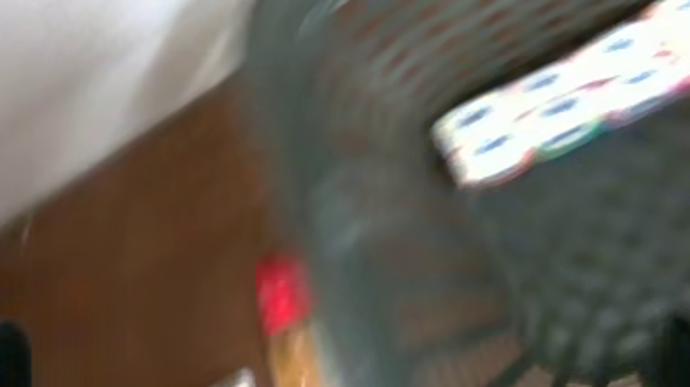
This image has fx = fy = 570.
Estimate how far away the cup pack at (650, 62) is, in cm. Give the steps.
Actual size ≈ 6.2 cm
Opposite edges: (629, 22), (670, 99)
Size in the image = √((670 − 629)² + (99 − 22)²) = 87 px
Distance from the camera = focal length × actual size / size in the image = 570 × 6.2 / 87 = 40.6 cm
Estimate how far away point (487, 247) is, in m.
0.464
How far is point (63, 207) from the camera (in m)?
0.680
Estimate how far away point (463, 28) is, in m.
0.374
